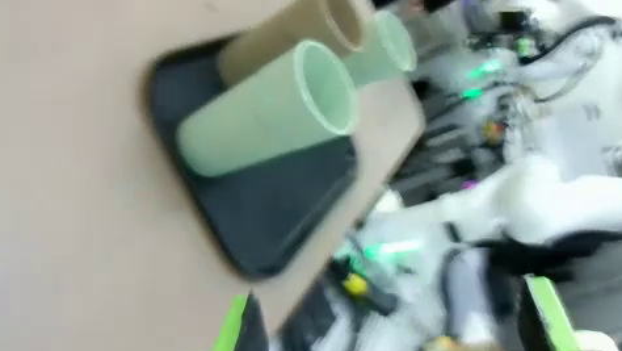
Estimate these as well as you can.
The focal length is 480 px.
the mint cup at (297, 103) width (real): 7.4 centimetres
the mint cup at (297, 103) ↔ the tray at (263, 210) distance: 19.6 centimetres
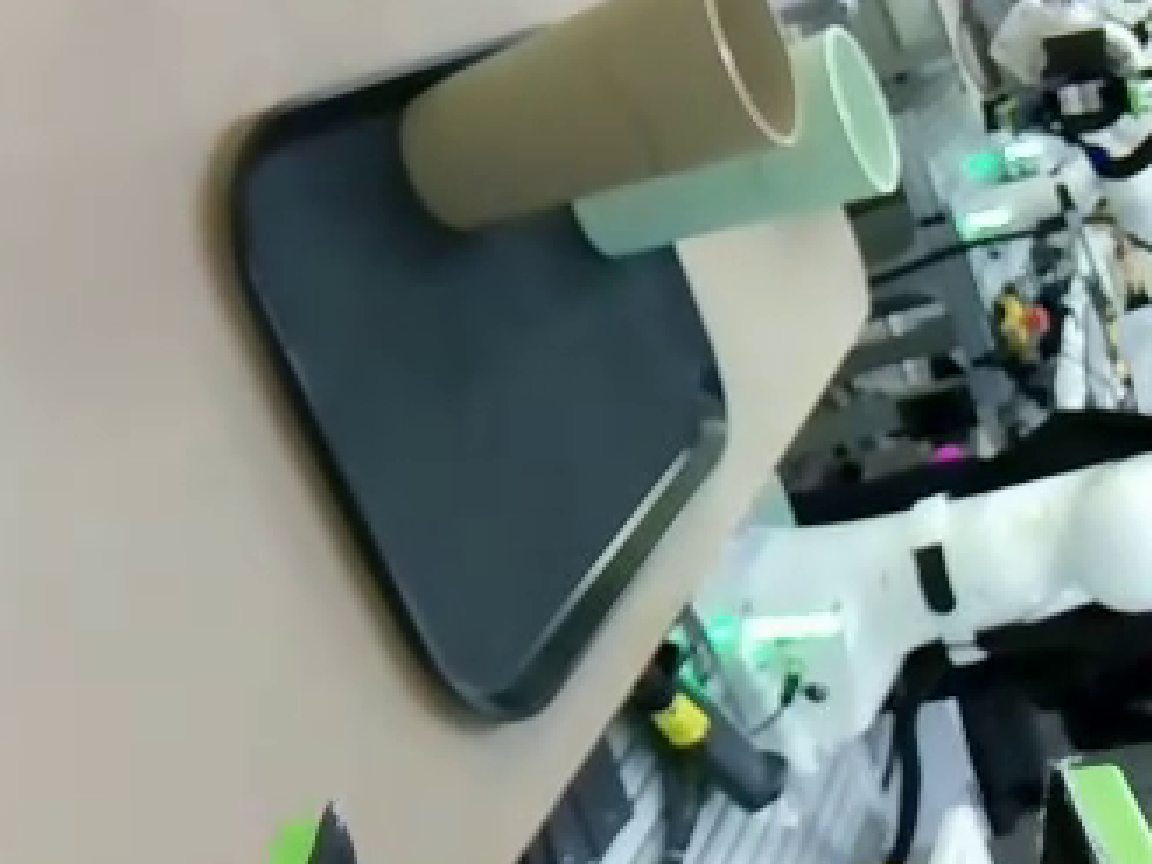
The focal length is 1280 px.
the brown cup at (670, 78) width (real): 7.1 centimetres
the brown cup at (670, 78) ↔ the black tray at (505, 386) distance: 16.9 centimetres
